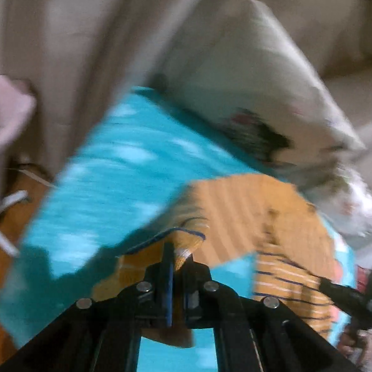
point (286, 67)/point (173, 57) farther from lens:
point (173, 57)
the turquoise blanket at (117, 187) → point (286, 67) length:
0.320 m
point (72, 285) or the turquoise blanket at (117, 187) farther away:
the turquoise blanket at (117, 187)
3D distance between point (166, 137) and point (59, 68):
0.363 m
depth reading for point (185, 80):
0.352 m
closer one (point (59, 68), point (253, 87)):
point (253, 87)
